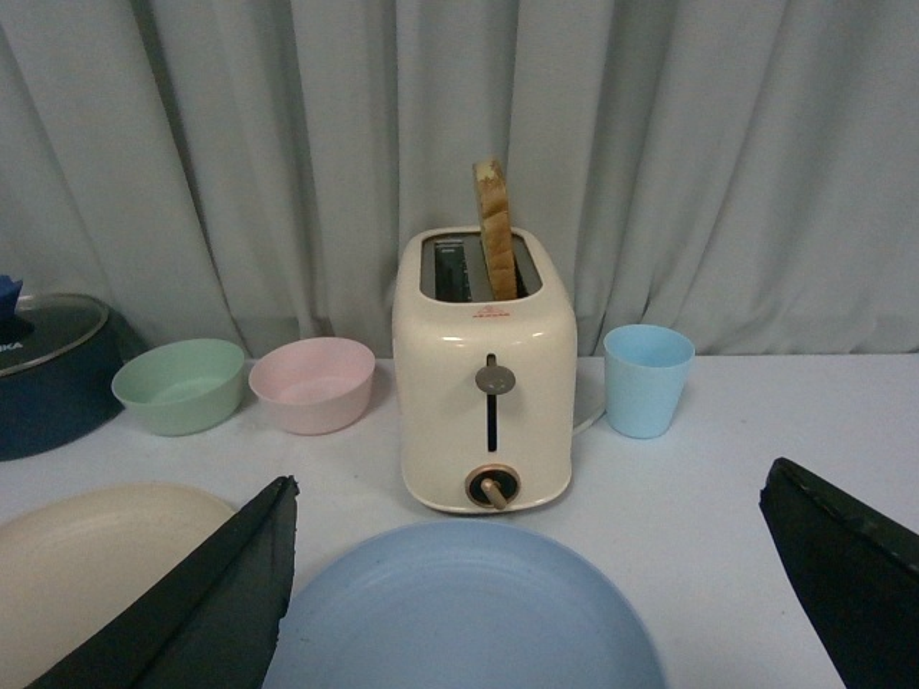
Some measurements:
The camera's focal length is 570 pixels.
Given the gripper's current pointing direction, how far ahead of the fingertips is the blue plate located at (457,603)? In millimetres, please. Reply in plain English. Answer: 158 millimetres forward.
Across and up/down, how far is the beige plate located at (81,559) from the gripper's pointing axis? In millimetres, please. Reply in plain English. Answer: Shift 275 millimetres to the left and 256 millimetres down.
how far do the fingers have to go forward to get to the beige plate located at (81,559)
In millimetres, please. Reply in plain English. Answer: Around 195 millimetres forward.
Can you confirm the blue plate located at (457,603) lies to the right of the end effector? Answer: No.
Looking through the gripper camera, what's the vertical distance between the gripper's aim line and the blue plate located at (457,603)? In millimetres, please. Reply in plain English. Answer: 251 millimetres down in the wrist view.
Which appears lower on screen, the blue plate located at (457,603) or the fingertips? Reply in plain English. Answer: The blue plate located at (457,603) is lower in the 2D image.
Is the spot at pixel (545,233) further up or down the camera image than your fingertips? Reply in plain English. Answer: In the camera image, the spot at pixel (545,233) appears further up.
